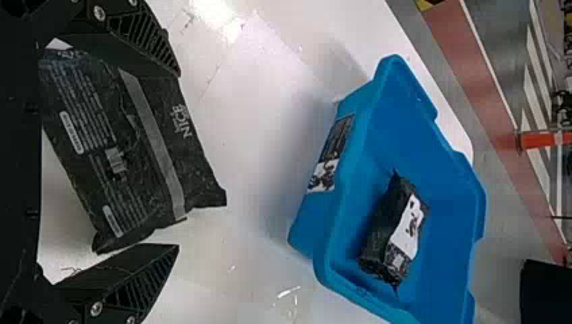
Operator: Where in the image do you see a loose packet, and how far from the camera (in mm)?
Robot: <145, 155>, 187 millimetres
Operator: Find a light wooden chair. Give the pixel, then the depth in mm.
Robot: I don't see the light wooden chair anywhere in the frame.
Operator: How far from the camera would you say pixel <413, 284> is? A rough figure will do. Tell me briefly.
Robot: 434 millimetres from the camera.
